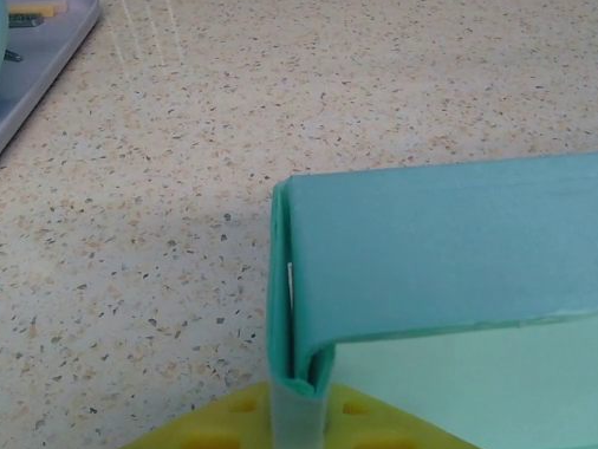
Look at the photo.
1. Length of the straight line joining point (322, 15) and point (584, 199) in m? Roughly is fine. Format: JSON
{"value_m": 0.30}
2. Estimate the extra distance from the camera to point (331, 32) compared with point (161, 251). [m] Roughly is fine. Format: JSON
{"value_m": 0.12}
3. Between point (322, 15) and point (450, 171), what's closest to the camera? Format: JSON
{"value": "point (450, 171)"}
